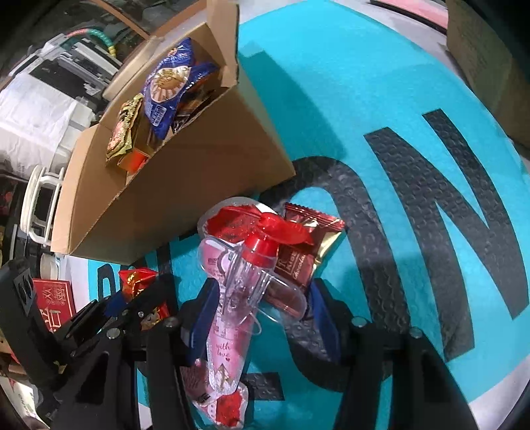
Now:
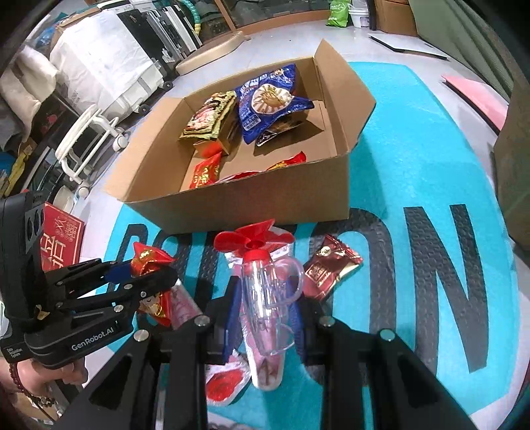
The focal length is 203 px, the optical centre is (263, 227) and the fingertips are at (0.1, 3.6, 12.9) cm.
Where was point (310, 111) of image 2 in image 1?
[222, 75]
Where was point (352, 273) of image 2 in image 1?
[336, 246]
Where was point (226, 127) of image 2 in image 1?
[141, 133]
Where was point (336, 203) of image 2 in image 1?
[267, 160]
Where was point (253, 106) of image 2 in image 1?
[153, 97]
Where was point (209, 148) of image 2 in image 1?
[133, 161]
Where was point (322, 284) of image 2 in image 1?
[299, 274]
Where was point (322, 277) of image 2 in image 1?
[296, 264]
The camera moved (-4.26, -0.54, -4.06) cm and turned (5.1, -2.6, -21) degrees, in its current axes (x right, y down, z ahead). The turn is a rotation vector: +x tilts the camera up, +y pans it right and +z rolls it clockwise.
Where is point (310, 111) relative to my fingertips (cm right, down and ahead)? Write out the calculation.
Same point in image 1: (222, 75)
Lens distortion: too large to triangulate
Depth by eye ≈ 27.0 cm
Right of the camera ≈ 7.2 cm
Down from the camera ≈ -17.9 cm
From the fingertips = (right, down, depth) - fingertips = (7.2, -17.9, 27.0) - (0.1, 3.6, 12.9) = (7.1, -21.5, 14.1) cm
Would closing now pinch that exact spot? no
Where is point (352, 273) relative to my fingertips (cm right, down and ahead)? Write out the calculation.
Same point in image 1: (336, 246)
Lens distortion: too large to triangulate
Depth by eye ≈ 16.4 cm
Right of the camera ≈ 7.9 cm
Down from the camera ≈ 4.1 cm
From the fingertips = (right, down, depth) - fingertips = (7.9, 4.1, 16.4) - (0.1, 3.6, 12.9) = (7.8, 0.5, 3.5) cm
Would closing now pinch that exact spot? no
